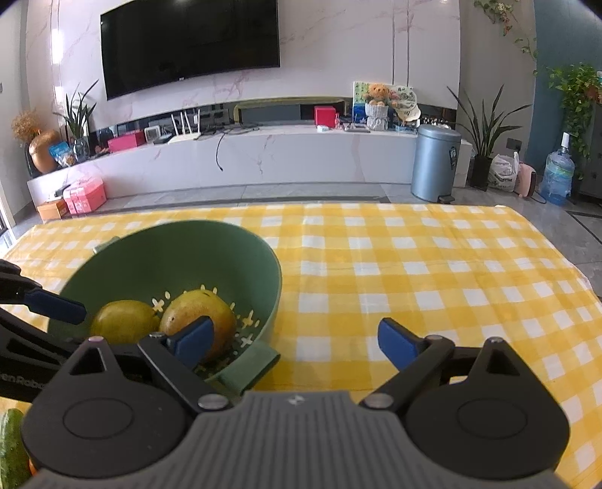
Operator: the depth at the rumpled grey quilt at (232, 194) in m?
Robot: No rumpled grey quilt in view, so I can't say.
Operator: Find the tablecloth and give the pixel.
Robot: (414, 271)
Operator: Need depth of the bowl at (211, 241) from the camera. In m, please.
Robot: 0.26 meters
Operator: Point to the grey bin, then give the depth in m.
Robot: (435, 166), 1.29 meters
